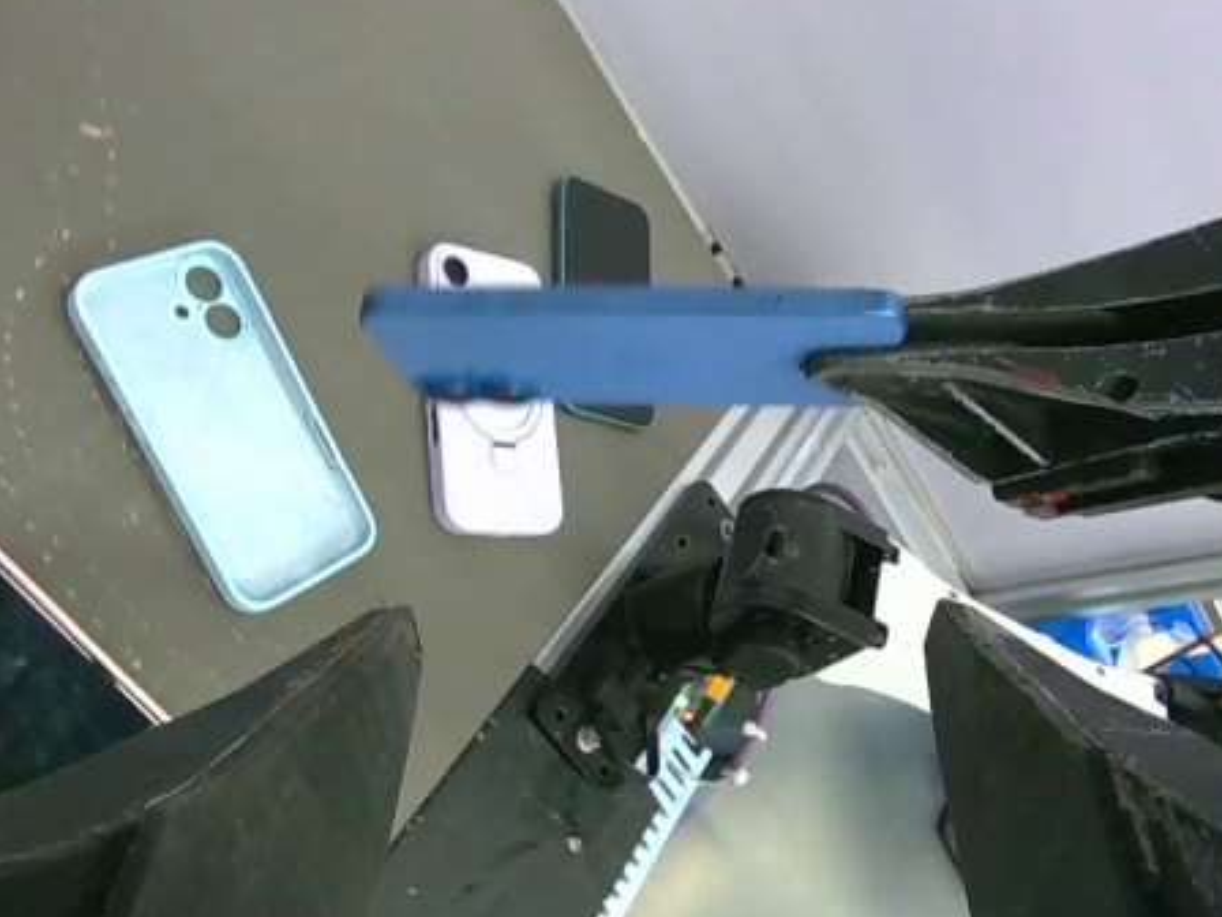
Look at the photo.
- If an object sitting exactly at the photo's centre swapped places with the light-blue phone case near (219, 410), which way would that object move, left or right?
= left
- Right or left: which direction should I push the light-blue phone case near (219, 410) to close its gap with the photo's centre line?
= right
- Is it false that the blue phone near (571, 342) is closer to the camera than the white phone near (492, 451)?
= no
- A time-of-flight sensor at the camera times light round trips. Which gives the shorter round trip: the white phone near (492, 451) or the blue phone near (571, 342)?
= the blue phone
